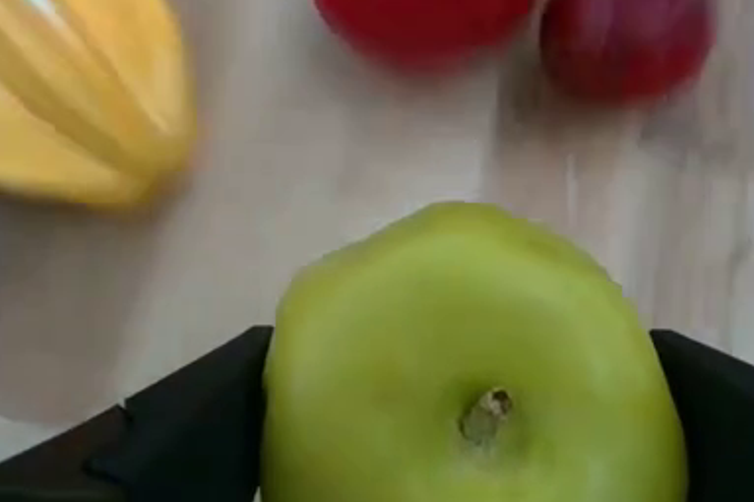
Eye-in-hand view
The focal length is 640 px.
Operator: Is the yellow star fruit at <20, 56> still farther away than 0.04 m along the line the tool tip is pointing? Answer in JSON.
Robot: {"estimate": true}
Operator: Looking at the gripper, is the yellow star fruit at <20, 56> off to its left or its right? Answer in JSON.
Robot: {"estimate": "left"}
Operator: Give me the depth of the green apple at <473, 410>. Answer in m. Answer in JSON.
Robot: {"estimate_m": 0.085}
Operator: The yellow star fruit at <20, 56>: how far above or below the gripper axis, as the wrist camera sees it (m)? Answer in JSON. Count up as positive.
Robot: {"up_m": 0.045}
